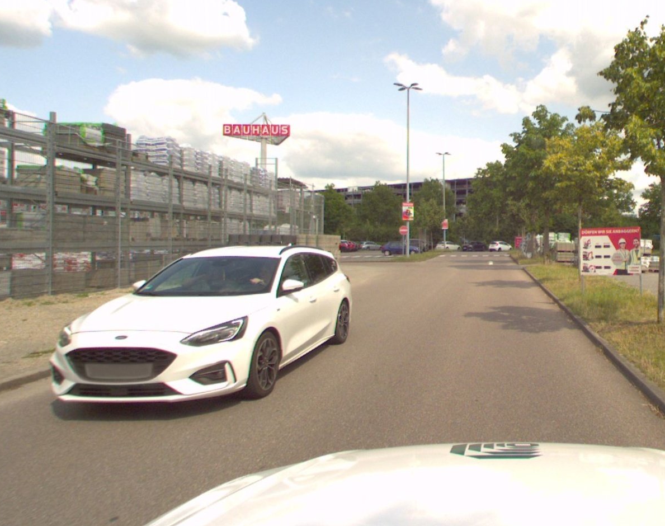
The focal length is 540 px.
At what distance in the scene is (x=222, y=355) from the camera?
18.4 ft

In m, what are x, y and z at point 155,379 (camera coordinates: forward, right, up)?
(5.64, -1.49, -1.03)

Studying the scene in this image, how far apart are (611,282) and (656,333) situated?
8.07 meters

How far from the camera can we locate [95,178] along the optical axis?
17555mm

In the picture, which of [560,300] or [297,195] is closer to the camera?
[560,300]

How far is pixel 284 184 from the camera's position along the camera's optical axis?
108 ft

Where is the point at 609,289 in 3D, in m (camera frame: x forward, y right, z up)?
(11.95, 6.67, -0.70)

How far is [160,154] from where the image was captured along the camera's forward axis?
20278 millimetres

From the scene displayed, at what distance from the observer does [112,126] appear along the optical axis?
18229 millimetres

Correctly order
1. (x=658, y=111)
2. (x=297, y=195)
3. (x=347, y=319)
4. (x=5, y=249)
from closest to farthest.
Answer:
(x=658, y=111), (x=347, y=319), (x=5, y=249), (x=297, y=195)

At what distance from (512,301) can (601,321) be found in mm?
4593

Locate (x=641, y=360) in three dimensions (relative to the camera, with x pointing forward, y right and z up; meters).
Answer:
(5.48, 3.45, -1.12)

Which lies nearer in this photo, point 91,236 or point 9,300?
point 9,300

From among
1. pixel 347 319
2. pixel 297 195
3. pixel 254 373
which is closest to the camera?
pixel 254 373

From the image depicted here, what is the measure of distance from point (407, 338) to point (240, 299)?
318 centimetres

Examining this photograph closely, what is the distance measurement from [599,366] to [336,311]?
377 cm

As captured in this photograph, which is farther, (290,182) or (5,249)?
(290,182)

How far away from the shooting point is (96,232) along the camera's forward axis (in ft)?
54.3

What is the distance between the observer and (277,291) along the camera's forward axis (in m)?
6.50

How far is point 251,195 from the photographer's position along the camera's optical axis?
81.5 ft

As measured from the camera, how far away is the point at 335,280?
8.22 metres

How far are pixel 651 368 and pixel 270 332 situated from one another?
402cm

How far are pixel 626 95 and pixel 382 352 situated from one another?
4.91 metres
